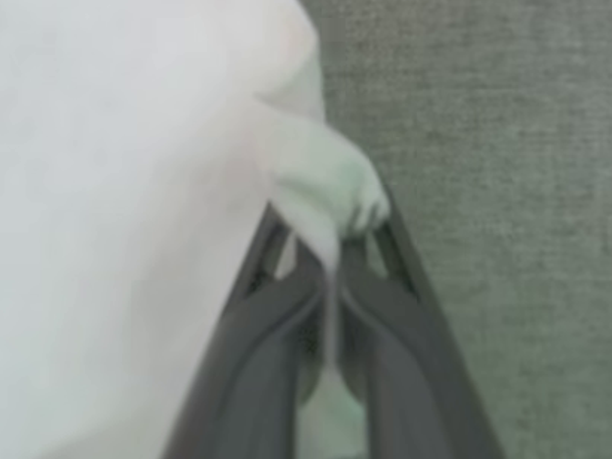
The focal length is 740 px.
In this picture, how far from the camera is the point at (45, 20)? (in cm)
I'd estimate 11.2 centimetres.

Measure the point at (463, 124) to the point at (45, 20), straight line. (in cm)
Just about 6.9 centimetres.

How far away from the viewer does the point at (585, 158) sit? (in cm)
It's 11.9 centimetres away.

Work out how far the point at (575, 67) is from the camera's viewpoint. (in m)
I'd say 0.117 metres.

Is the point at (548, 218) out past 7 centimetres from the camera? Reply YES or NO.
YES

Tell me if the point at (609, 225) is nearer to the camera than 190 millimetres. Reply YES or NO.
YES

